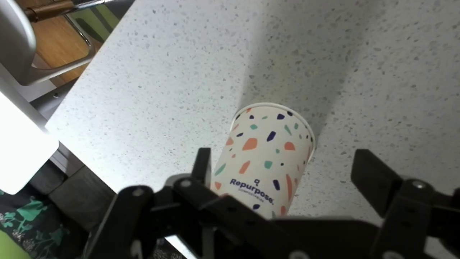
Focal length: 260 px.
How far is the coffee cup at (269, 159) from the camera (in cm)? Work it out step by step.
True size: about 7.0 cm
Edge pixels: (226, 141), (302, 174)
Size in the image = sqrt((302 - 226)^2 + (174 - 141)^2) = 83 px
Depth = focal length * true size / size in the image = 260 * 7.0 / 83 = 21.9 cm
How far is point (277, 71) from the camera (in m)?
0.228
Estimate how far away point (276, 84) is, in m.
0.236
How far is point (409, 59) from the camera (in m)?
0.188
